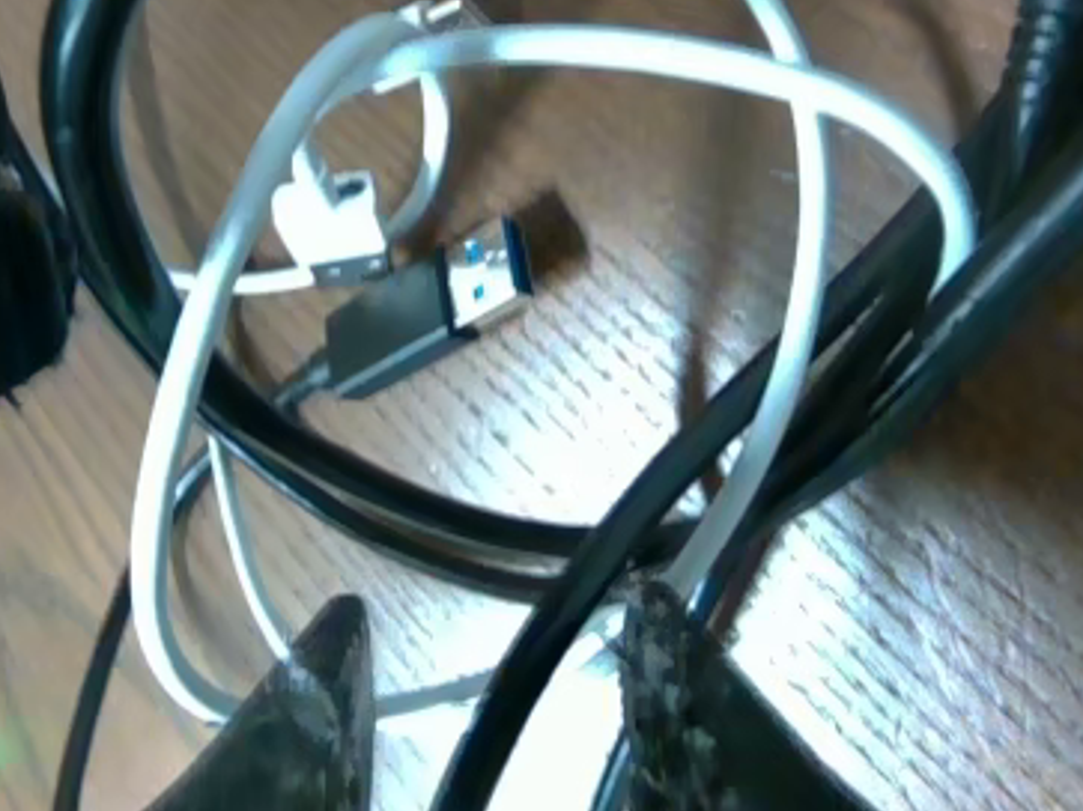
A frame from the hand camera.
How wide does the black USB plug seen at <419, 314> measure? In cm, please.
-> 1.3 cm.
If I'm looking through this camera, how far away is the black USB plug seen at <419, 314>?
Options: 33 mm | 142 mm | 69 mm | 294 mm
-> 142 mm
